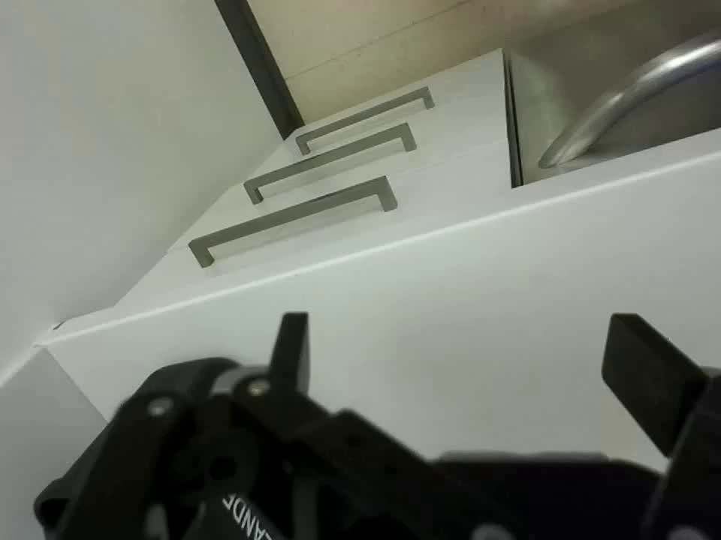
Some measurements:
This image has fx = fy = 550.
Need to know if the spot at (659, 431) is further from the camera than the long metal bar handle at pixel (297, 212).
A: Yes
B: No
B
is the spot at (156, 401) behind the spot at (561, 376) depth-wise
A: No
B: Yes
A
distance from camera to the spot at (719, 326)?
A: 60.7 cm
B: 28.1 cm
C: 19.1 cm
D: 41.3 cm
D
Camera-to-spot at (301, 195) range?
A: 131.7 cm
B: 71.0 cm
B
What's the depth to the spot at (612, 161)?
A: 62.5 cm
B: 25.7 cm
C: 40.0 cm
C
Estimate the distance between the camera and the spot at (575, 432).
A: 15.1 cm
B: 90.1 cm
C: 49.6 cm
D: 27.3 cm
C
